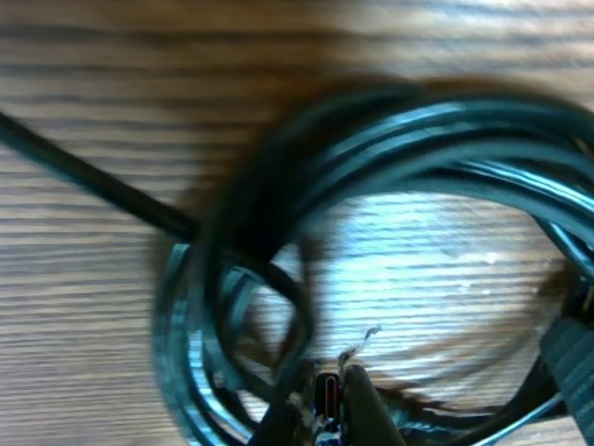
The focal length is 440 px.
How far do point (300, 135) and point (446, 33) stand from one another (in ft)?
0.101

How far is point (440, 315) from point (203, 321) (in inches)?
2.53

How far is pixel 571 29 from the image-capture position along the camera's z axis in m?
0.073

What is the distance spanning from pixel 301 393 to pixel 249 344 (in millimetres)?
52

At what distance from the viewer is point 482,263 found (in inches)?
4.25

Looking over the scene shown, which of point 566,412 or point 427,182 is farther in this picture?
point 566,412

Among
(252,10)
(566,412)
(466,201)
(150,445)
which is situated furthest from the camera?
(150,445)

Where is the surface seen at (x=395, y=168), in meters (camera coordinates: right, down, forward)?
(0.017, -0.009, 0.076)

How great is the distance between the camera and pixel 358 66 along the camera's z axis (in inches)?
3.07

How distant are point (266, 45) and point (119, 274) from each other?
6.6cm

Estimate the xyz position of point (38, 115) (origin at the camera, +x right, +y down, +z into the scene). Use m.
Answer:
(-0.047, -0.020, 0.085)

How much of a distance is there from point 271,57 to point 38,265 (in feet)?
0.245

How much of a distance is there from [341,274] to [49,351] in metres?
0.086

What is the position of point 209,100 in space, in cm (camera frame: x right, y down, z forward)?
(-1.6, -2.2, 8.3)

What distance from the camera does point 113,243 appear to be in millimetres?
104

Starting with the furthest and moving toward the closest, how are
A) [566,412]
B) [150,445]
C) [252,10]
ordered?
[150,445], [566,412], [252,10]

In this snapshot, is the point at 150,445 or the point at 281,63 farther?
the point at 150,445

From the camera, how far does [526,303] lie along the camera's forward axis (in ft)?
0.385

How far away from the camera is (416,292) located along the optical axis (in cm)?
11.5

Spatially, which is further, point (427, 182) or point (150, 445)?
point (150, 445)

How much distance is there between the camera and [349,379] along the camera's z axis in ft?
0.267

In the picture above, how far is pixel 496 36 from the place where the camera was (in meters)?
0.074

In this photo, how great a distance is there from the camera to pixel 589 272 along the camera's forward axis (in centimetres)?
9.0
